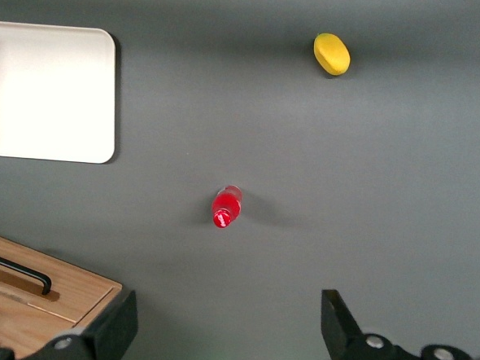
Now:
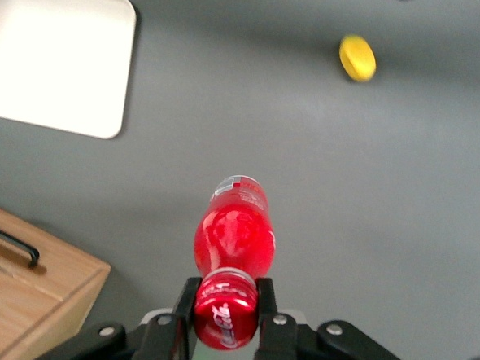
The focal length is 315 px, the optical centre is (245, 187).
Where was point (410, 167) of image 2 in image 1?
[401, 153]
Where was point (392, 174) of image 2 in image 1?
[384, 162]
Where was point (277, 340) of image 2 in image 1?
on the gripper
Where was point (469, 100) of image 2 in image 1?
[452, 78]
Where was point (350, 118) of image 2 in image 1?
[333, 113]
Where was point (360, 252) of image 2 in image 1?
[362, 243]
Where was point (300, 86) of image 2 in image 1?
[280, 89]
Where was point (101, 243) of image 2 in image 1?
[110, 263]
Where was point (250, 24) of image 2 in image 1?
[223, 36]
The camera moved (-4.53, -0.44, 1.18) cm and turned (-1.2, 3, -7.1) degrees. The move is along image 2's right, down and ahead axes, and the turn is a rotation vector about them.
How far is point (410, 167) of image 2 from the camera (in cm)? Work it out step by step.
In image 1: (401, 153)
Lens distortion: small
Without the rotation = (401, 153) rotated by (1.2, -3, 7.1) degrees = (385, 165)
Disparity in x = 385 - 410 = -25 px
Pixels from centre = 385 - 245 = 140 px
Depth = (focal length · move right - pixels from centre · move ahead) / disparity = (315 · (-4.53) - 140 · 1.18) / (-25) = (-1426.95 - 165.2) / (-25) = -1592.15 / (-25) = 63.7 cm
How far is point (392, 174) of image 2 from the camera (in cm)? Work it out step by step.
In image 1: (384, 162)
Lens distortion: small
Without the rotation = (384, 162) rotated by (1.2, -3, 7.1) degrees = (367, 172)
Disparity in x = 367 - 392 = -25 px
Pixels from centre = 367 - 245 = 122 px
Depth = (focal length · move right - pixels from centre · move ahead) / disparity = (315 · (-4.53) - 122 · 1.18) / (-25) = (-1426.95 - 143.96) / (-25) = -1570.91 / (-25) = 62.8 cm
